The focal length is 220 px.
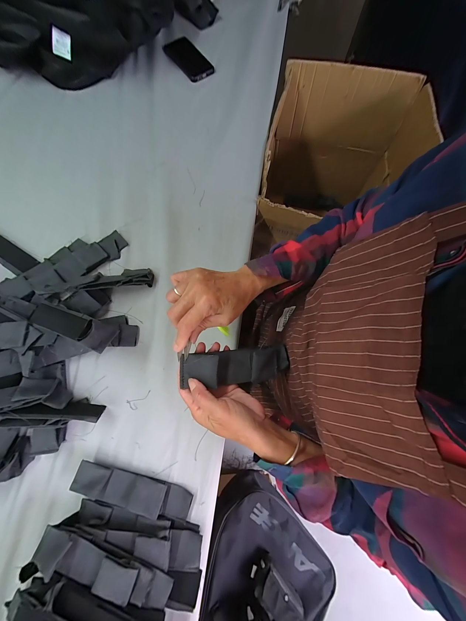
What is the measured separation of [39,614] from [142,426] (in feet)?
0.742

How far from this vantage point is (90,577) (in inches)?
12.28

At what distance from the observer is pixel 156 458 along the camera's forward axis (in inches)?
15.26

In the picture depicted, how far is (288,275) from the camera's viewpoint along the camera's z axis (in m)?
0.320

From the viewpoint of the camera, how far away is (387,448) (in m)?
0.178

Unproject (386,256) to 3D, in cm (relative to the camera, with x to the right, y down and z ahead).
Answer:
(14.8, -5.2, 21.2)

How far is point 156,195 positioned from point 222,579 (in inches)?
41.16

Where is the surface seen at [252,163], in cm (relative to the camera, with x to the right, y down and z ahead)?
(7.0, -54.5, 81.2)

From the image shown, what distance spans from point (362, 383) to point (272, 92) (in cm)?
77.3

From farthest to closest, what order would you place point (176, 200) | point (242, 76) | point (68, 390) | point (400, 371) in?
point (242, 76) > point (176, 200) > point (68, 390) > point (400, 371)

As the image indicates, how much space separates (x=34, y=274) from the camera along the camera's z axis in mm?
447

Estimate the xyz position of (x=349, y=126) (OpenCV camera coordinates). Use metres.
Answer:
(0.457, -0.724, 0.862)

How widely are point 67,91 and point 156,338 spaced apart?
730mm

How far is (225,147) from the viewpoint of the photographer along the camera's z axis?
0.746 metres

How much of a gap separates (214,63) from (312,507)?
0.967 m

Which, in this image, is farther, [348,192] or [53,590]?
[348,192]

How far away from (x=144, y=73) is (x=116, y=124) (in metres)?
0.184

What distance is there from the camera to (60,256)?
0.469 meters

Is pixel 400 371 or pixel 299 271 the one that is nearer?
pixel 400 371

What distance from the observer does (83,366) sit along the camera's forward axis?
1.399ft

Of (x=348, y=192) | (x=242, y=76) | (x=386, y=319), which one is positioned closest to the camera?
(x=386, y=319)

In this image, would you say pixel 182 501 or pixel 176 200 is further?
pixel 176 200

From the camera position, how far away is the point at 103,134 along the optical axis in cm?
57.3
